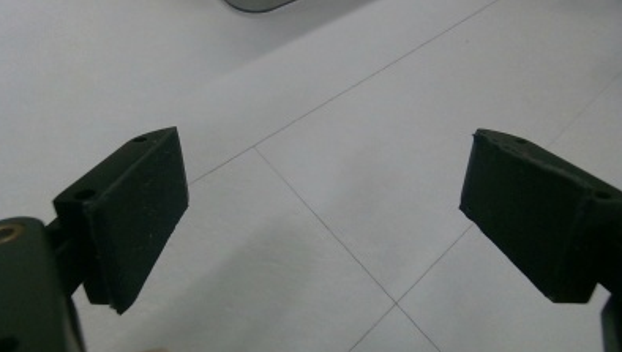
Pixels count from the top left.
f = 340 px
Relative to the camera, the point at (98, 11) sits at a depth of 19.9 cm.
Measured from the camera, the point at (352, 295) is 13.1 cm away.
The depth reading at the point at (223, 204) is 14.4 cm.
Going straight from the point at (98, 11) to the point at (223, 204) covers 15.2 cm.
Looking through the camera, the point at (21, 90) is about 16.2 cm away.
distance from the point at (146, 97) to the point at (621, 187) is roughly 24.1 cm
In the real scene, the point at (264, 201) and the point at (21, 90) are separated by 13.4 cm, point to point.
